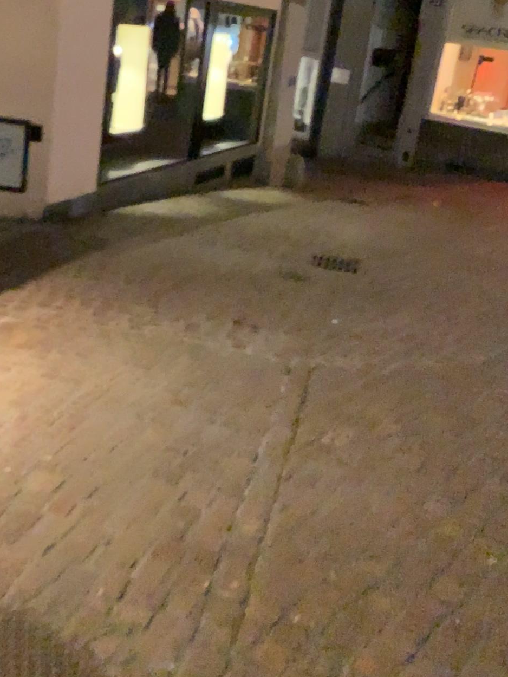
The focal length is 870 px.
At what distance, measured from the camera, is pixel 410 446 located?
11.2 ft

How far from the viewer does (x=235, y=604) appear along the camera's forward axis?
2285 millimetres

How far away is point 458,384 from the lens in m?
4.18

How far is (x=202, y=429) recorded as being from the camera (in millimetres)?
3373

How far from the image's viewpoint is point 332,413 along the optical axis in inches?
146

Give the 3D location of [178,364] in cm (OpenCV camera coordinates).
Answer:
(-35, 12, 406)

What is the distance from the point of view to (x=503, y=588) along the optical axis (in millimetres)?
2480

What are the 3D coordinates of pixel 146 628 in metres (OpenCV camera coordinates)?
(-0.26, 0.69, 2.15)

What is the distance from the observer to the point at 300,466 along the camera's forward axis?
3.16m

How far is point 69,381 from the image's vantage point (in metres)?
3.65

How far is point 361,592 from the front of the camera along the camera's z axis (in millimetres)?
2401

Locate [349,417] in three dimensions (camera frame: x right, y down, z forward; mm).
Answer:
(395, 326, 3674)
